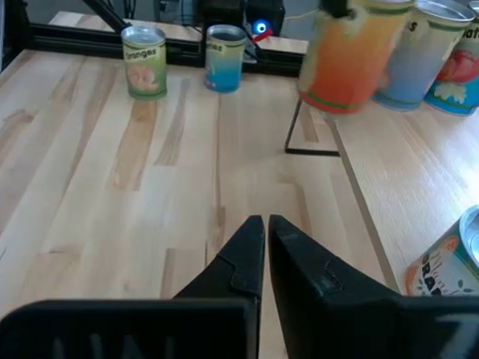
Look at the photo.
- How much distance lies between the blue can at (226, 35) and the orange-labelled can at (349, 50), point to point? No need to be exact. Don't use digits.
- Fourteen inches.
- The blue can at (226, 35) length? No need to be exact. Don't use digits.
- Four inches.
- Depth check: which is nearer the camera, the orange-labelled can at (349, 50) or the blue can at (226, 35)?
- The orange-labelled can.
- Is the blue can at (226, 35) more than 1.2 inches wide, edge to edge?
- Yes.
